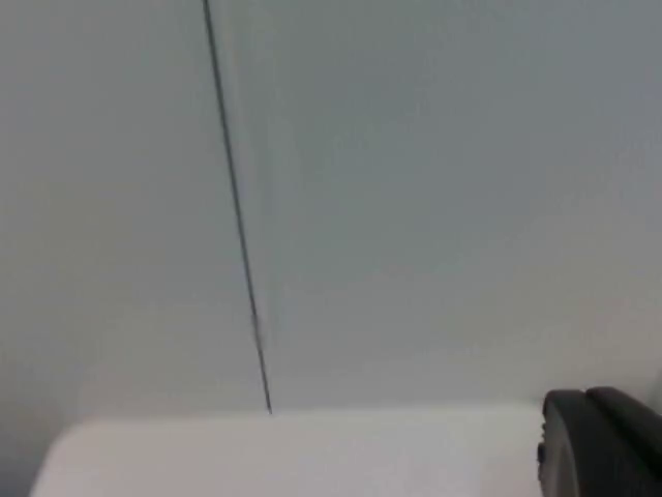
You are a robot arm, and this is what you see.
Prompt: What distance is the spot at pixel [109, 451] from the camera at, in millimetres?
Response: The spot at pixel [109, 451] lies at roughly 607mm from the camera.

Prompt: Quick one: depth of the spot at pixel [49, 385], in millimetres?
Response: The camera's distance to the spot at pixel [49, 385] comes out to 625mm.

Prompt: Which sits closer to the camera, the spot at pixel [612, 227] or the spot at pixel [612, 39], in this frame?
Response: Between the spot at pixel [612, 227] and the spot at pixel [612, 39], the lens is nearest to the spot at pixel [612, 39].

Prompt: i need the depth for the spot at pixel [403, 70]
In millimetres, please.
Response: The spot at pixel [403, 70] lies at roughly 435mm from the camera.

